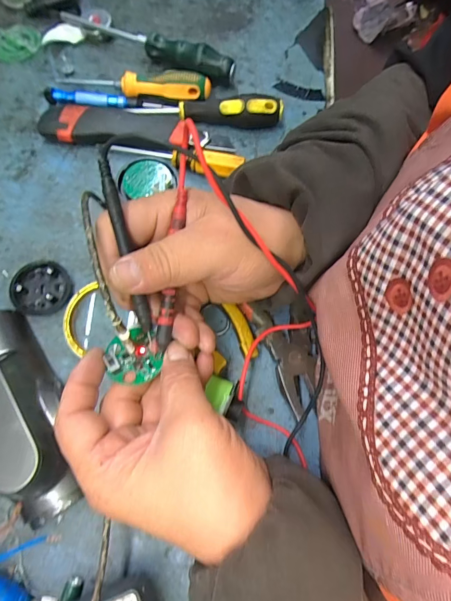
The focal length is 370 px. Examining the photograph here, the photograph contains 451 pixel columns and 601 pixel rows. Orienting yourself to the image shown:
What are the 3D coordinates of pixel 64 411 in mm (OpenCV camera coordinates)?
(-91, 63, 208)

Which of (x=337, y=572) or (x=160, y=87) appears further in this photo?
(x=160, y=87)

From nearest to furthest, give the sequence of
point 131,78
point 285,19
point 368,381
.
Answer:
1. point 368,381
2. point 131,78
3. point 285,19

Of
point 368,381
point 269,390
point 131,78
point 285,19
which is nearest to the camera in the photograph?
point 368,381

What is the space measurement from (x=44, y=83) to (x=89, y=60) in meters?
0.055

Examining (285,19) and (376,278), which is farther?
(285,19)

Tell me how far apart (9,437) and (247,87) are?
1.310ft

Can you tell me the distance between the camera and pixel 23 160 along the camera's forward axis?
0.356 metres

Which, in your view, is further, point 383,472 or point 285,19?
point 285,19

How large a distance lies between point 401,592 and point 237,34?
20.17 inches

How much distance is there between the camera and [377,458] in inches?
6.62

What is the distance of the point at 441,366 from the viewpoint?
0.481ft

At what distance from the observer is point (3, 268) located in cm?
32.2

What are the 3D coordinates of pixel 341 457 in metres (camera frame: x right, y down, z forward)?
(0.069, 0.095, 0.220)

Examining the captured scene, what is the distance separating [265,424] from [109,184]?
20.4 cm

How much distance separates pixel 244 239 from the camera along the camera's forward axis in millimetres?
211

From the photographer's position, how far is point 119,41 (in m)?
0.404

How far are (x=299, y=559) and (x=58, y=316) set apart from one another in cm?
24.9

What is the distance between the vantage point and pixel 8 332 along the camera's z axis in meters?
0.284

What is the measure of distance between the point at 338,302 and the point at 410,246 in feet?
0.190

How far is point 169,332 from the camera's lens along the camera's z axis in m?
0.231

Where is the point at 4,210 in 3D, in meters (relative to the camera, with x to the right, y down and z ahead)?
(-0.205, -0.084, 0.340)

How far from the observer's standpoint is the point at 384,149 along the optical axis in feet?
0.871
